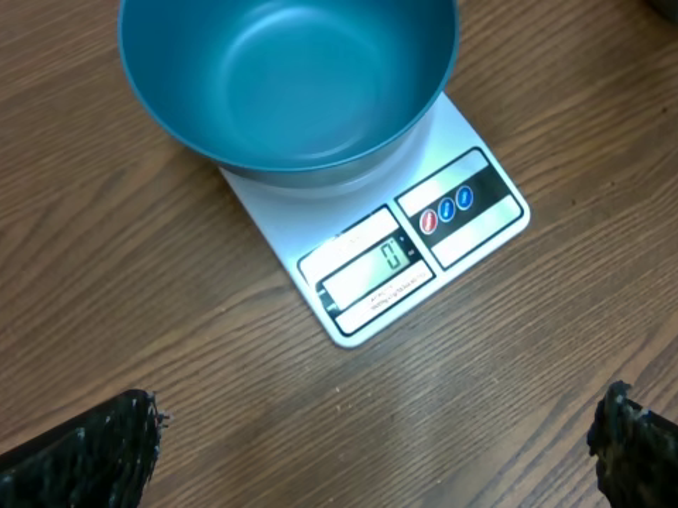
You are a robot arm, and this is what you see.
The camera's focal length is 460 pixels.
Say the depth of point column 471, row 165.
11.5 inches

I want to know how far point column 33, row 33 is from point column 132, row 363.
10.2 inches

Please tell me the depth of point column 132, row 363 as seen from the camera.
11.5 inches

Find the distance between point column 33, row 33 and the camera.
14.1 inches

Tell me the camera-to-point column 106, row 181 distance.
12.8 inches

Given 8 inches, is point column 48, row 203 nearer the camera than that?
no

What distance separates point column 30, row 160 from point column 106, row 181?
2.2 inches

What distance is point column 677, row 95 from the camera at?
12.6 inches

